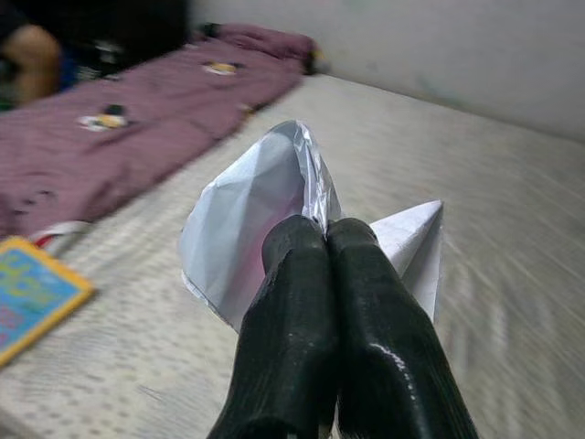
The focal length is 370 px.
point (44, 267) distance from lens: 0.53 m
distance from camera to the crumpled silver wrapper @ (247, 215): 0.11 m
point (267, 163) depth from viewpoint: 0.11 m
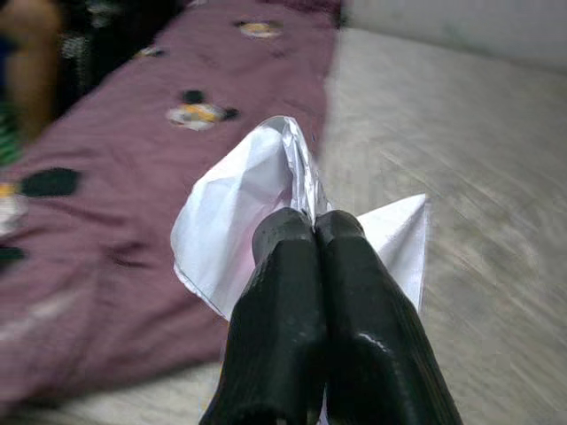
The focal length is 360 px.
the crumpled white paper wrapper @ (265, 204) distance from lens: 0.11 m
distance from camera to point (104, 221): 0.45 m
point (521, 180) depth from viewpoint: 0.74 m
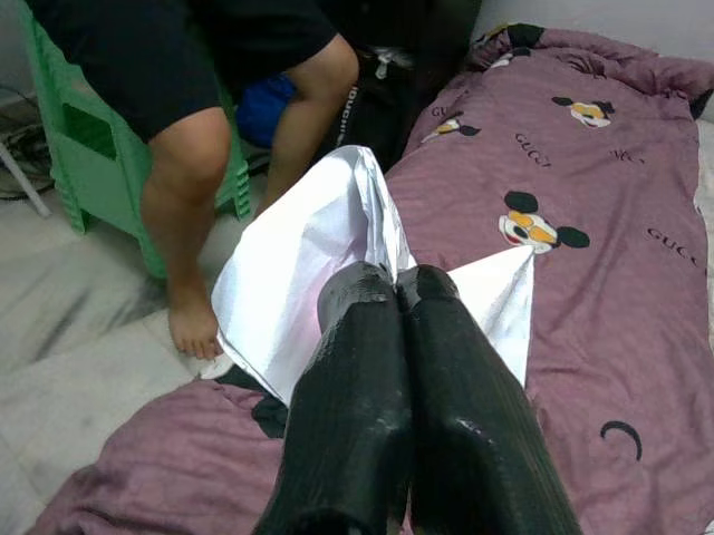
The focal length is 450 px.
the crumpled white paper sheet @ (300, 256) distance from lens: 0.11 m
distance from camera to point (48, 33): 0.64 m
point (189, 511) depth from viewpoint: 0.31 m
